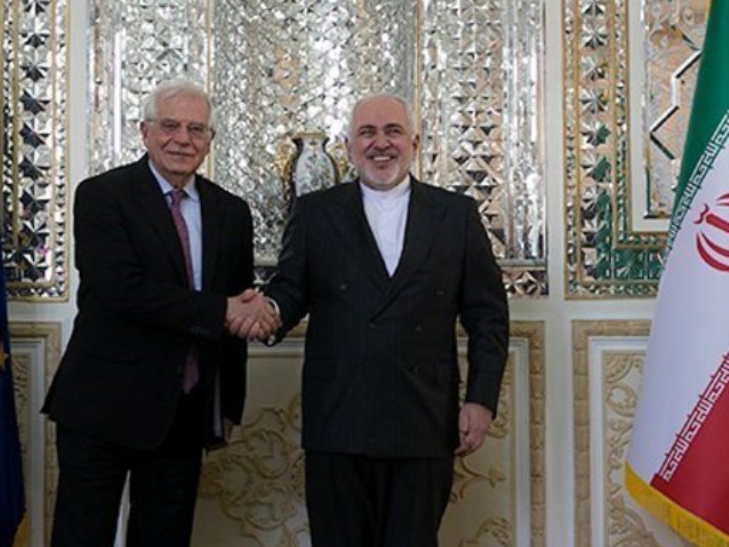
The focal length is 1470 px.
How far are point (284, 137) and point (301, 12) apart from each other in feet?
1.32

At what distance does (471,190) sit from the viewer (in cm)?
455

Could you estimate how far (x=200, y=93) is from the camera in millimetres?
3733

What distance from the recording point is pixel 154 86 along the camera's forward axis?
4.41 m

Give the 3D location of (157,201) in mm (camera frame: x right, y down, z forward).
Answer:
(-521, -181, 3696)

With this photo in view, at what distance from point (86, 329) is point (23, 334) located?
725 mm

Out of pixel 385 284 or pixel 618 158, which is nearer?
pixel 385 284

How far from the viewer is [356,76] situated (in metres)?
4.67

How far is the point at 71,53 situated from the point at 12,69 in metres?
0.18

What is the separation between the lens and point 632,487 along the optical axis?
408 centimetres

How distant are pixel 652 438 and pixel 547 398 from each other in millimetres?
483

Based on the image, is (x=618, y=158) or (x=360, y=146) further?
(x=618, y=158)

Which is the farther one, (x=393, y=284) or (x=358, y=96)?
(x=358, y=96)

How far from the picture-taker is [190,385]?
12.1 feet

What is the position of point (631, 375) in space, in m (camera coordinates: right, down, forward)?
(0.81, 0.31, 4.48)

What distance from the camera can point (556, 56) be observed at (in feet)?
14.9

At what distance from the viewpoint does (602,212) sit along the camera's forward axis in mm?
4521

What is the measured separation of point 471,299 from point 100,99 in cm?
133

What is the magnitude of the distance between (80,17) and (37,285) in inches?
31.7

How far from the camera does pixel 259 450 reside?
437 cm

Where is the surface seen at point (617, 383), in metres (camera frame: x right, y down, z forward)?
(0.76, 0.33, 4.48)
